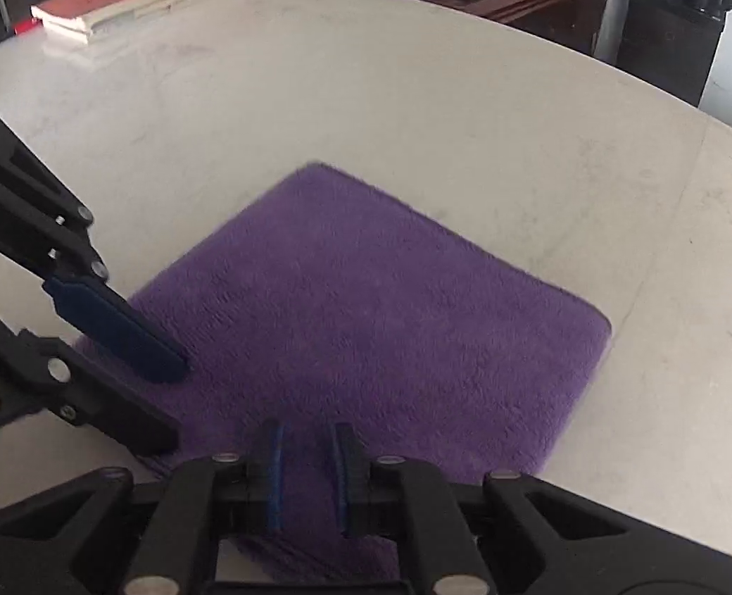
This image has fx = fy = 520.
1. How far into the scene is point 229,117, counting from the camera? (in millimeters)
About 343 mm.
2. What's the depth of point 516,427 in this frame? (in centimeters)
About 17 cm.
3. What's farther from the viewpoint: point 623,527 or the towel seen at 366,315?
The towel seen at 366,315.
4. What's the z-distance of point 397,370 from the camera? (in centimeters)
About 18 cm.
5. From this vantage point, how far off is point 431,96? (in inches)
About 14 in.
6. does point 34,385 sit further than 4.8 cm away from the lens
Yes.
